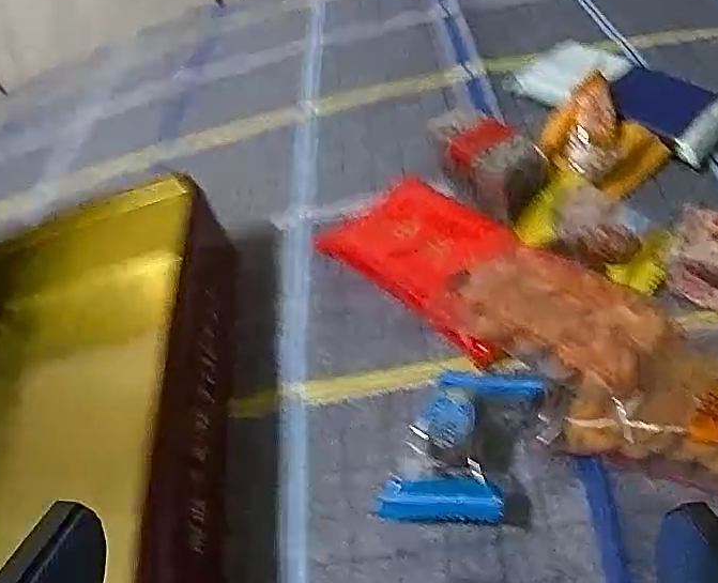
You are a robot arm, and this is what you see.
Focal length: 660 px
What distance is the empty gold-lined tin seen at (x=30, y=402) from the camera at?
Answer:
Close to 11.8 inches.
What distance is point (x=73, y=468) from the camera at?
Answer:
Close to 10.4 inches.
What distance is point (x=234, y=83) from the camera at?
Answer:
Close to 18.7 inches.
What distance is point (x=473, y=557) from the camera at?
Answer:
Close to 7.6 inches.
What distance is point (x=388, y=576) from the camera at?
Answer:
Close to 7.8 inches.
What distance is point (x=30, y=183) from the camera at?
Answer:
Close to 18.6 inches.
